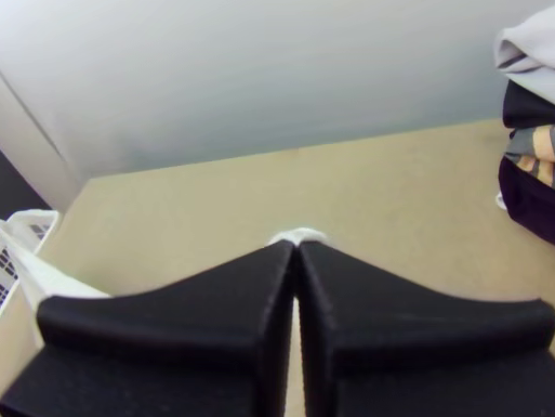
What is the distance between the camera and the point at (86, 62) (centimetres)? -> That's 75.5 cm.
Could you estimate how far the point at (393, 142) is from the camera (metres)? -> I'd say 0.491 m.
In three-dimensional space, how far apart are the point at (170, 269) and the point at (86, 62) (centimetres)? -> 57.2 cm or so.
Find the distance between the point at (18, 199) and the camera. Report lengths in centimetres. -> Approximately 151.4 cm.
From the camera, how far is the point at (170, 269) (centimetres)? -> 52.2 cm or so.
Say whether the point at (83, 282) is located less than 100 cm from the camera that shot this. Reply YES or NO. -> YES.
